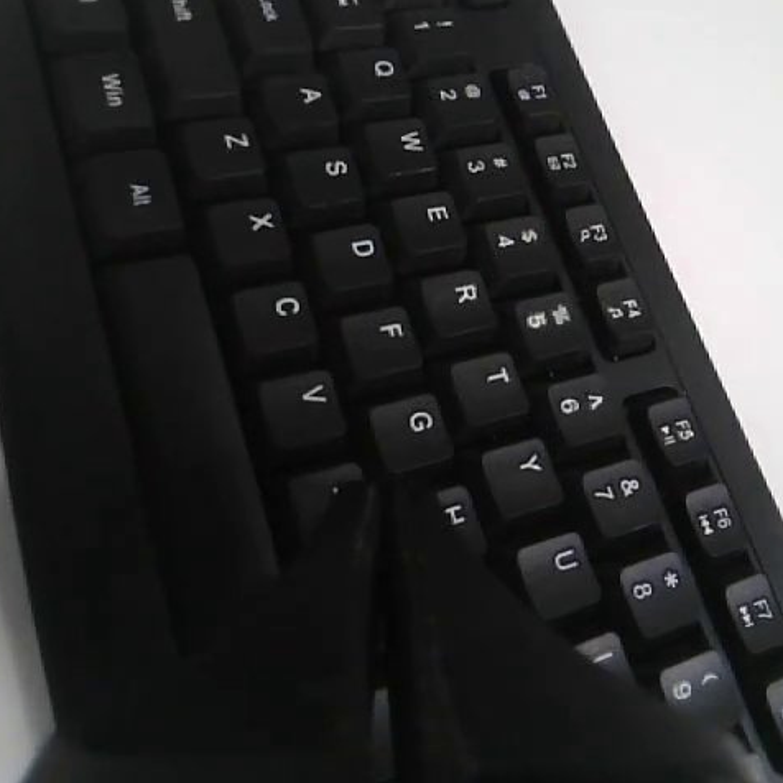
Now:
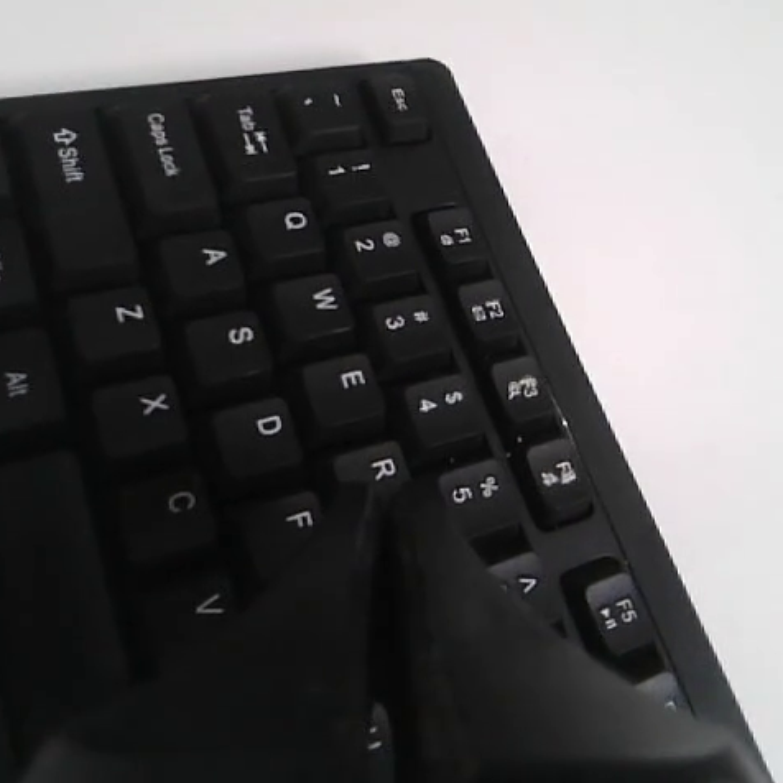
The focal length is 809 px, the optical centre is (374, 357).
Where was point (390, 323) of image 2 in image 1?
[472, 166]
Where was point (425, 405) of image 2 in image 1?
[503, 241]
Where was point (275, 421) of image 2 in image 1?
[368, 246]
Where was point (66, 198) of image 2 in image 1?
[177, 34]
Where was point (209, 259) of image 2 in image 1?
[306, 98]
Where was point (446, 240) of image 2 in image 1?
[523, 95]
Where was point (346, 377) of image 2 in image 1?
[431, 211]
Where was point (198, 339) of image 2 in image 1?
[298, 169]
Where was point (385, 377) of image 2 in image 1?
[467, 216]
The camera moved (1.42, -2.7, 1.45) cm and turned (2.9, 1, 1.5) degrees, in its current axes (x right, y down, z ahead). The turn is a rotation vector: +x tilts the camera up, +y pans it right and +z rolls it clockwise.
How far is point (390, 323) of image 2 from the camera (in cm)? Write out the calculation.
In image 1: (472, 166)
Lens distortion: small
With the camera's turn undone = (472, 166) rotated by (-2.9, -1, -1.5) degrees = (452, 207)
Disparity in y = 207 − 323 = -116 px
Pixels from centre = 207 − 357 = -150 px
Depth = (focal length × move down − pixels from centre × move ahead) ÷ disparity = (809 × (-2.7) − (-150) × 1.45) ÷ (-116) = (-2184.3 − (-217.5)) ÷ (-116) = -1966.8 ÷ (-116) = 17.0 cm
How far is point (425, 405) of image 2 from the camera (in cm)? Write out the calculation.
In image 1: (503, 241)
Lens distortion: small
With the camera's turn undone = (503, 241) rotated by (-2.9, -1, -1.5) degrees = (485, 280)
Disparity in y = 280 − 405 = -125 px
Pixels from centre = 280 − 357 = -77 px
Depth = (focal length × move down − pixels from centre × move ahead) ÷ disparity = (809 × (-2.7) − (-77) × 1.45) ÷ (-125) = (-2184.3 − (-111.65)) ÷ (-125) = -2072.65 ÷ (-125) = 16.6 cm
